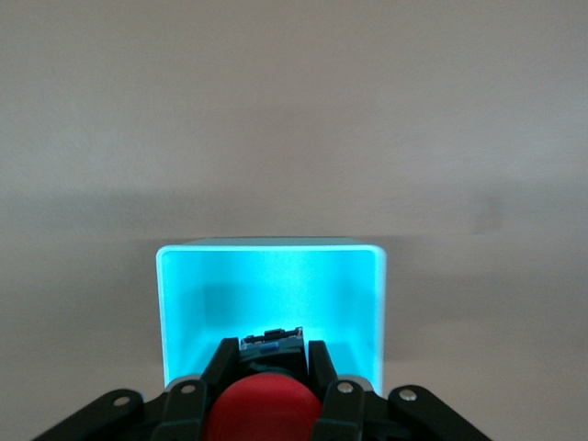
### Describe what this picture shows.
A black gripper with a rounded red part is in front of a bright blue open container on a plain greyish-beige surface.

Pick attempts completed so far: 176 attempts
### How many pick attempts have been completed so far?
176 pick attempts have been completed so far.

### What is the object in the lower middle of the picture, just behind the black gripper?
It is a bright blue open container, like a bin or box.

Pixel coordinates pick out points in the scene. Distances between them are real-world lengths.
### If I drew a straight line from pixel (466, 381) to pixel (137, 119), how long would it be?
13.8 in.

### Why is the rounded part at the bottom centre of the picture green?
It's red, not green.

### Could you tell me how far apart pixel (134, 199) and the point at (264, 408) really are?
8.9 in.

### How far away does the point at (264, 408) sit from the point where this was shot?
4.4 in.

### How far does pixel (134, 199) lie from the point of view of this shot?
11.2 in.

